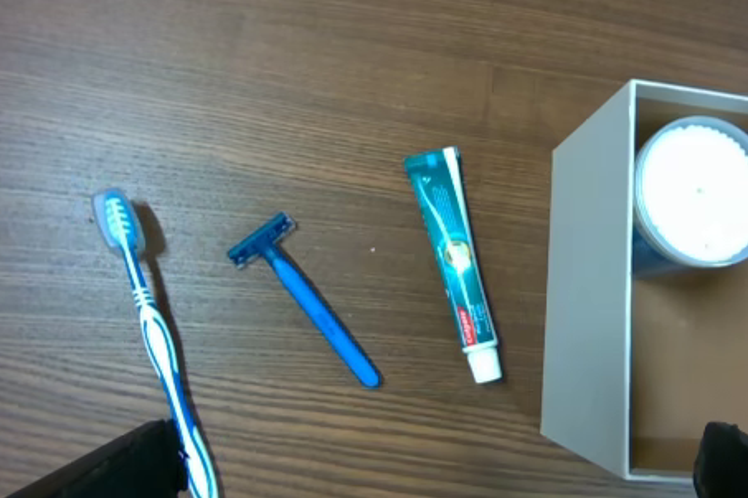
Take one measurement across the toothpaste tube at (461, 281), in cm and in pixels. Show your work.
True size ≈ 14.2 cm
Edges: (429, 153), (487, 381)
Size in pixels = √((487 - 429)² + (381 - 153)²) = 235 px
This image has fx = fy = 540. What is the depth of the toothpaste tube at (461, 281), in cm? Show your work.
Distance = focal length · true size / size in pixels = 540 · 14.2 / 235 = 32.6 cm
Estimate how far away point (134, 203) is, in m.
0.309
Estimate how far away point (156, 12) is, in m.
0.327
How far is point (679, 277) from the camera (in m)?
0.357
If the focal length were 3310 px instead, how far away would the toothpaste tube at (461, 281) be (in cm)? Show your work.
Distance = focal length · true size / size in pixels = 3310 · 14.2 / 235 = 200.0 cm
